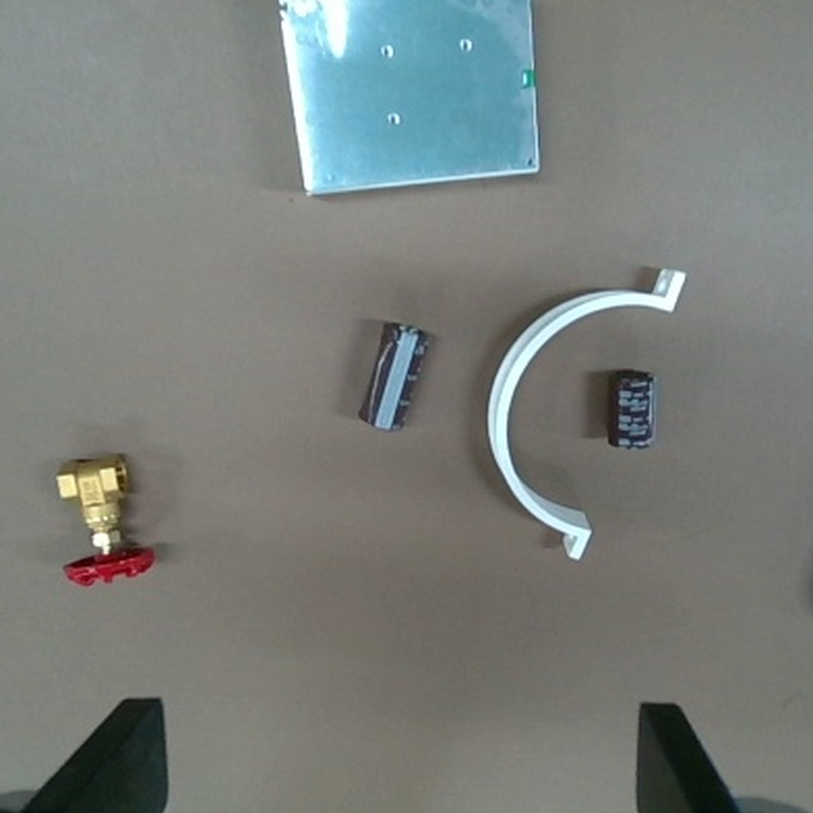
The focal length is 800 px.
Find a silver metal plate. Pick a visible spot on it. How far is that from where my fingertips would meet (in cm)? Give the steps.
Where the fingertips would meet: pixel (401, 746), depth ≈ 16.4 cm
Silver metal plate: pixel (410, 73), depth ≈ 42.0 cm
Ahead = object depth - fingertip depth = 42.0 - 16.4 = 25.6 cm
Right of the fingertips ≈ -1.1 cm
Down from the fingertips ≈ -25.7 cm
Total distance = √(ahead² + right² + down²) = √(25.6² + (-1.1)² + (-25.7)²) = 36.3 cm
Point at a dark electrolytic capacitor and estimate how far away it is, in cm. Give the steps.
Location: (406, 342)
Edge pixels: (375, 427), (410, 325)
Size in pixels = √((410 - 375)² + (427 - 325)²) = 108 px
Actual size ≈ 6.5 cm
Depth = focal length × actual size / size in pixels = 800 × 6.5 / 108 = 48.1 cm
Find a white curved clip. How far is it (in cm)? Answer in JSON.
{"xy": [571, 522], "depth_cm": 54.1}
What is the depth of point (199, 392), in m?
0.493
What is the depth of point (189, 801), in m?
0.584
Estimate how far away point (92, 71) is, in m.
0.430
